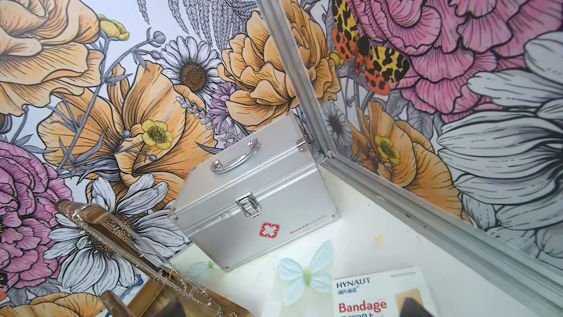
I'm trying to aim at the bandage box at pixel column 365, row 313 — tell me the sideways and up/down shift. Use a full sentence.
=> To aim the arm at the bandage box at pixel column 365, row 313, jog it 7.7 cm to the right and 12.8 cm down.
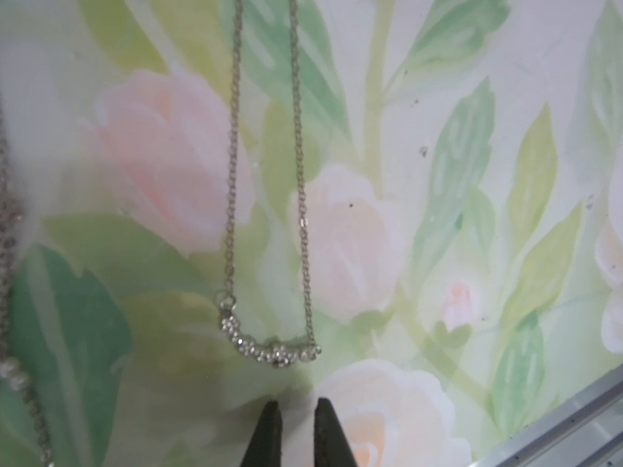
I'm trying to aim at the curved stone pendant at pixel column 272, row 348 — tell me the sideways and up/down shift. Use a full sentence.
=> To aim the arm at the curved stone pendant at pixel column 272, row 348, jog it 0.8 cm to the left and 1.8 cm up.
